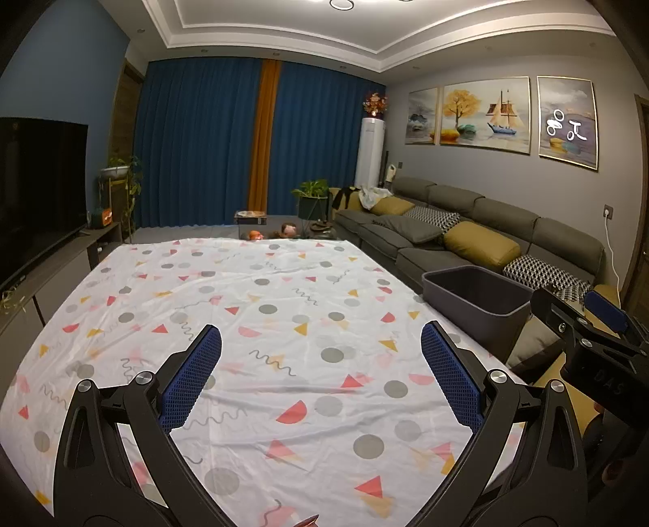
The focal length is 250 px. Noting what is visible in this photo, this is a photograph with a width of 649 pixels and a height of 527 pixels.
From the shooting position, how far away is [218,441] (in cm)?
17.6

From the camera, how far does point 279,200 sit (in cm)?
336.0

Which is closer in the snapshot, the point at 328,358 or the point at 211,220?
the point at 328,358

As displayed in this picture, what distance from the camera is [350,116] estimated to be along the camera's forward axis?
10.767ft

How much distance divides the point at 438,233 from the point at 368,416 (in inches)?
77.53

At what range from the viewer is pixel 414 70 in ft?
7.93

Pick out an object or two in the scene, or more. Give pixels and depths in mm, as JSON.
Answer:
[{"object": "potted plant", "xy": [121, 170], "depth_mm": 1580}, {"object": "orange strip", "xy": [264, 137], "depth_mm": 2986}]

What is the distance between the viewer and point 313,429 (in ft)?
0.69

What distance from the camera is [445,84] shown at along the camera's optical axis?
2157 millimetres

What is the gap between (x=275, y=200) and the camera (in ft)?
10.96

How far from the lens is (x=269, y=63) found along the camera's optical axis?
259.9 centimetres

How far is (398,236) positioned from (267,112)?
241.3cm

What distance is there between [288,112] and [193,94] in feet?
4.48

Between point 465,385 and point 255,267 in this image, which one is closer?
point 465,385

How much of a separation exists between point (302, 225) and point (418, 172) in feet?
6.82

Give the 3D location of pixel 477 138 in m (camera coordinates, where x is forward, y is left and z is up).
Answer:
(1.940, -1.584, 1.222)

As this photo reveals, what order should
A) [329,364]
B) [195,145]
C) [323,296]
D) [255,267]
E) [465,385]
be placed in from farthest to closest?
[195,145], [255,267], [323,296], [329,364], [465,385]

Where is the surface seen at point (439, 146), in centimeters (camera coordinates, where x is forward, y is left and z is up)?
(247.2, -138.6, 131.2)
